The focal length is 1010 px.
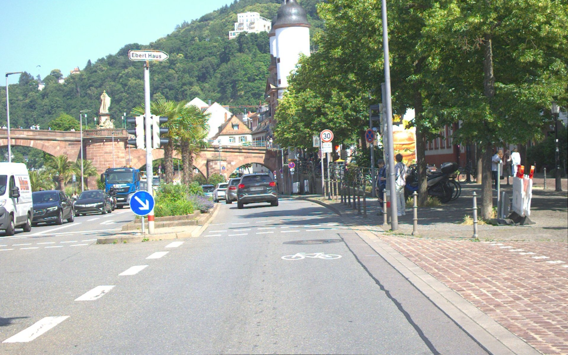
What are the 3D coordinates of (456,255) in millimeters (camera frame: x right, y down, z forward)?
(2811, 1312, 16376)

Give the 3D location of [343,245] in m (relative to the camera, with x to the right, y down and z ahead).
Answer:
(1.19, 1.37, 19.57)

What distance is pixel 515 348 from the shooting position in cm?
809

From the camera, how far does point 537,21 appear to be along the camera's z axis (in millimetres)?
22135

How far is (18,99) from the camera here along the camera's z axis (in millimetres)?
49686

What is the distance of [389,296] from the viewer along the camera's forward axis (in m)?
11.6

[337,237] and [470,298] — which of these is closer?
[470,298]

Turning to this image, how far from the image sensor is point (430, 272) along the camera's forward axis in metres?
14.0

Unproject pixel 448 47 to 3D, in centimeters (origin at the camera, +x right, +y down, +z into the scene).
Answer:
(391, -296, 2388)

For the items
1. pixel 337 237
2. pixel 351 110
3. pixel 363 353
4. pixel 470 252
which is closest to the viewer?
pixel 363 353

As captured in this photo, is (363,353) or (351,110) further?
(351,110)

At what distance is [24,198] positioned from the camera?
3328 centimetres

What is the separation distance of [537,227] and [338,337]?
14.7m

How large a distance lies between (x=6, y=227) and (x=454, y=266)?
67.6 ft

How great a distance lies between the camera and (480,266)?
47.3 ft

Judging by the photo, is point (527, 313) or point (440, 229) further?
point (440, 229)

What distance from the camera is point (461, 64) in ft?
79.1

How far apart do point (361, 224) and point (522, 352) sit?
720 inches

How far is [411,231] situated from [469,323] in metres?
12.9

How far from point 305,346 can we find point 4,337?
294 cm

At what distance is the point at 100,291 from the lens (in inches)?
514

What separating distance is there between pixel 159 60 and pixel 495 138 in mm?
8986

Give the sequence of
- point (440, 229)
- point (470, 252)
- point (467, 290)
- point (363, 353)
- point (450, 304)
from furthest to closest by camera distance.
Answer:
point (440, 229), point (470, 252), point (467, 290), point (450, 304), point (363, 353)
